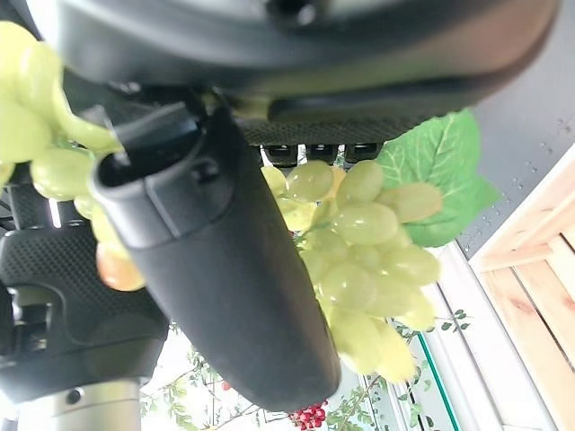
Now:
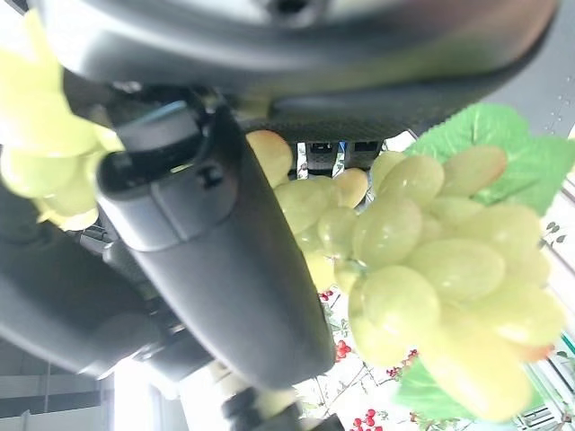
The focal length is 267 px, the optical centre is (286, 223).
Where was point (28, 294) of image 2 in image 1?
out of view
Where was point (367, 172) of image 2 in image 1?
hidden
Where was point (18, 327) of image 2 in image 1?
out of view
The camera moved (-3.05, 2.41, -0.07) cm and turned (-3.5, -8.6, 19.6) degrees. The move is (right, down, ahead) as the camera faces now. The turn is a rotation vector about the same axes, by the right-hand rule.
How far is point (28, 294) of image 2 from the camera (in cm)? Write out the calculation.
Match in image 1: out of view, so can't triangulate
Depth by eye ≈ 8.3 cm
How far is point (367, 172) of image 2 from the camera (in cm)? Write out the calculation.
Match in image 1: hidden, so can't triangulate
Depth by eye ≈ 12.7 cm
